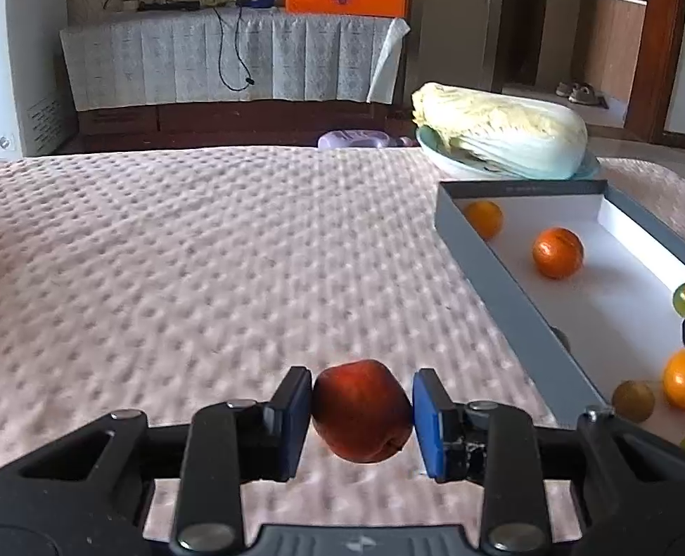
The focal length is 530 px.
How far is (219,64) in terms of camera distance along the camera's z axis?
1.663 meters

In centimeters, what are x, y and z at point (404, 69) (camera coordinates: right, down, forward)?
(25.4, -87.3, 207.9)

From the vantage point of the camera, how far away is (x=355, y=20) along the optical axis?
5.237ft

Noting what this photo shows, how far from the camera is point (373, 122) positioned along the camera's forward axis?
6.004 feet

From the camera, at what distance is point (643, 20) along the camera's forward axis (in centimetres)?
242.7

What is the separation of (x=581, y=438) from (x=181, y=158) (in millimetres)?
536

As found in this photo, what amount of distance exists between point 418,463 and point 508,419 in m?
0.150

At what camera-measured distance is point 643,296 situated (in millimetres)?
353

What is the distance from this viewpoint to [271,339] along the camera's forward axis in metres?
0.310

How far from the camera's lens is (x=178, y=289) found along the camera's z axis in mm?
349

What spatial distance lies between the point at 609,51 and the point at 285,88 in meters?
2.330

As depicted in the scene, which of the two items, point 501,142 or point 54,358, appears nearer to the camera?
point 54,358

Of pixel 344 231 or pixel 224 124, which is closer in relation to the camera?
pixel 344 231

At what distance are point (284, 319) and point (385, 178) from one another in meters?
0.245

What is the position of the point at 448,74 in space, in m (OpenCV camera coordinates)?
(0.452, -0.874, 2.114)

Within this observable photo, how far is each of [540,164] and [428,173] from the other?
0.117 m

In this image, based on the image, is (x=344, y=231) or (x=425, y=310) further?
(x=344, y=231)

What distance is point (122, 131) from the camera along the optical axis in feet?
5.847

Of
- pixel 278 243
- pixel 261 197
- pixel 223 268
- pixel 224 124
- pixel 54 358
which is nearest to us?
pixel 54 358

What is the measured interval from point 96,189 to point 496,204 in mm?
380

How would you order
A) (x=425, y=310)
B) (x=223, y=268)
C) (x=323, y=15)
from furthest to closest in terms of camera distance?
(x=323, y=15), (x=223, y=268), (x=425, y=310)

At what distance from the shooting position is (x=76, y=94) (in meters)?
1.680

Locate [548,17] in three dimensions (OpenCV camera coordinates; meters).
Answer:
(1.403, -1.780, 3.080)
